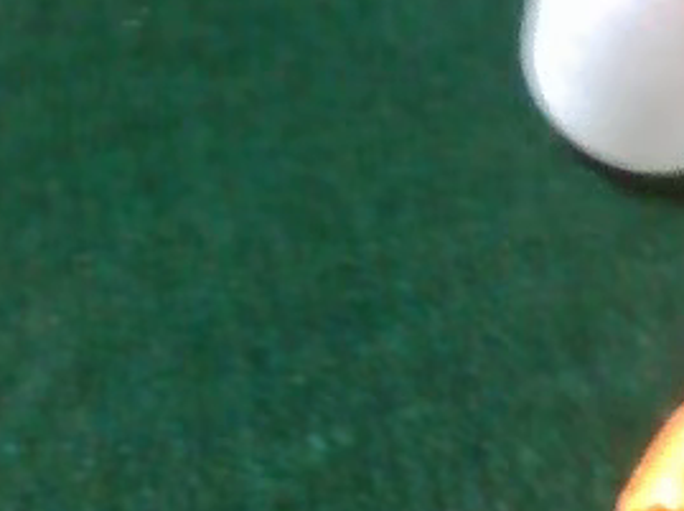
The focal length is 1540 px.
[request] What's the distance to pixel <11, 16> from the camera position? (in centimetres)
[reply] 43.6 centimetres.
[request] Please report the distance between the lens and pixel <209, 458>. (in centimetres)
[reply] 38.6 centimetres.
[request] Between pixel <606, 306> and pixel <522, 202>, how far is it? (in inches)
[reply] 1.4 inches.
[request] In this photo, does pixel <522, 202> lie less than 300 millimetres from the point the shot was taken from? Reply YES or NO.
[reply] NO.
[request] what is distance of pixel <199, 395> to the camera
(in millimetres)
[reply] 392 millimetres.
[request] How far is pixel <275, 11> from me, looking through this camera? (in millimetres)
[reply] 439 millimetres.
